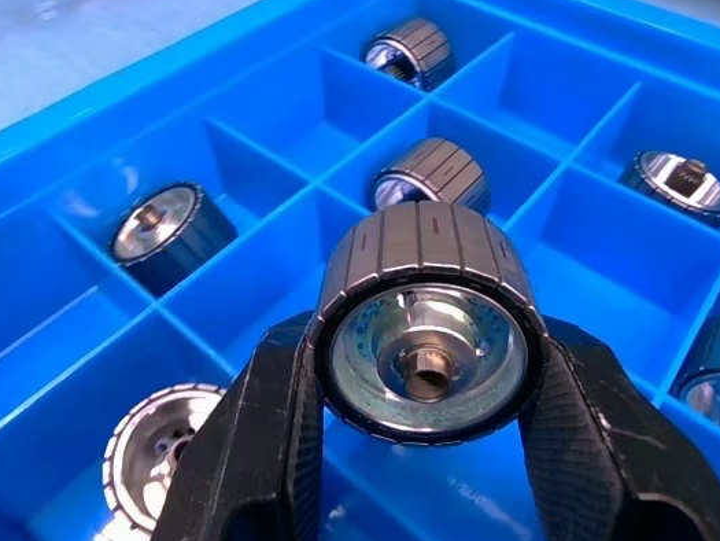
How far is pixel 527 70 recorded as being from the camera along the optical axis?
0.682 feet

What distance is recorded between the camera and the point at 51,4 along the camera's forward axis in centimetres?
30.3

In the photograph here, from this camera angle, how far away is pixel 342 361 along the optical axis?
0.272ft

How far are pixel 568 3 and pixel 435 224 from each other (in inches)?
5.97

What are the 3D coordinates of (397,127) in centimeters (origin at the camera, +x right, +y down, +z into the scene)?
(1.2, -4.6, 17.3)

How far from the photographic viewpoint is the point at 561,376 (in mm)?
73

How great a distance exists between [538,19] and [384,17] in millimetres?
59

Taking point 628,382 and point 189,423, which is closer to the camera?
point 628,382

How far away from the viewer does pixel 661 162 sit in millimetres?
173

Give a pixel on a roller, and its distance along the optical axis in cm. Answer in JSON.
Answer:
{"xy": [424, 327], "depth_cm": 7.9}

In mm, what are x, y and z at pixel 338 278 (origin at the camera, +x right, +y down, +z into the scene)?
(-3, 1, 83)

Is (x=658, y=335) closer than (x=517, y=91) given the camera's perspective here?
Yes

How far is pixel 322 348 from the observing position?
8.1 cm

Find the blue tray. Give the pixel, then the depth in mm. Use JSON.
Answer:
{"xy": [44, 147], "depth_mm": 140}

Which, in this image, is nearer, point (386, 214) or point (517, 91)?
point (386, 214)

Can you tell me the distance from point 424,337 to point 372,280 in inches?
0.46

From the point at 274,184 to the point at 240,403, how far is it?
109 mm

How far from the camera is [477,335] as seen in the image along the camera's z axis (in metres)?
0.081

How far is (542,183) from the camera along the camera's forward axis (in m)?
0.171
